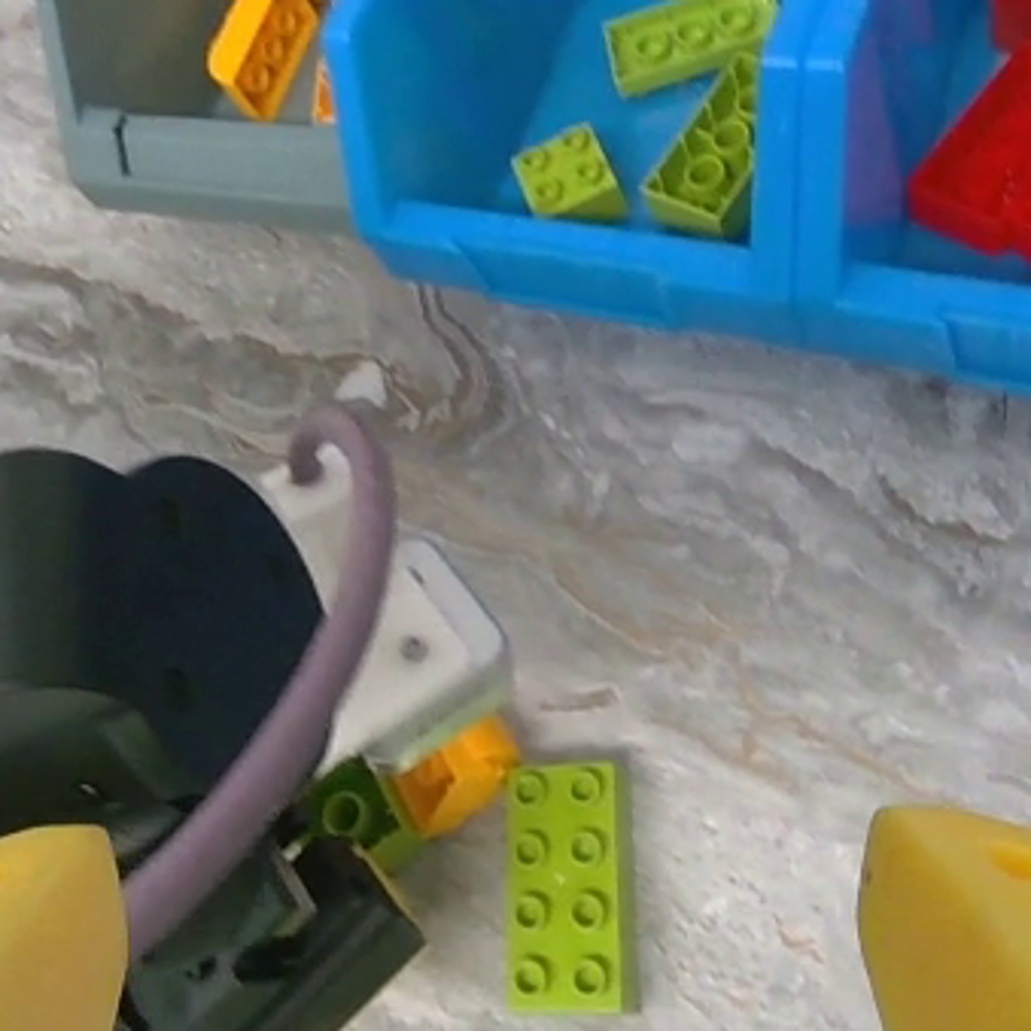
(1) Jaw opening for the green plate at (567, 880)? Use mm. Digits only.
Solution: 34
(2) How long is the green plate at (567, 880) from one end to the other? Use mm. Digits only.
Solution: 64
